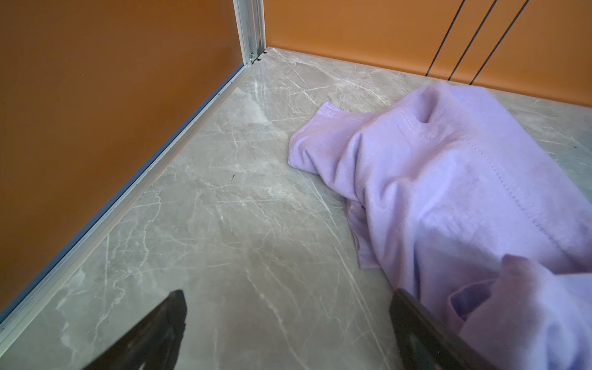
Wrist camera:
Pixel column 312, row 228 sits 197 mm from the camera.
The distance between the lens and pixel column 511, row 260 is 96 mm.
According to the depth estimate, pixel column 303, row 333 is 152 mm from the camera.
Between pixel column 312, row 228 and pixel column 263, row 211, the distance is 50 mm.
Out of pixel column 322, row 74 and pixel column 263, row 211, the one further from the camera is pixel column 322, row 74.
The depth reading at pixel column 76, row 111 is 197 mm.
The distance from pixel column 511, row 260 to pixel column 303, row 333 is 127 mm.
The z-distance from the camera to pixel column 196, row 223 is 197 mm.
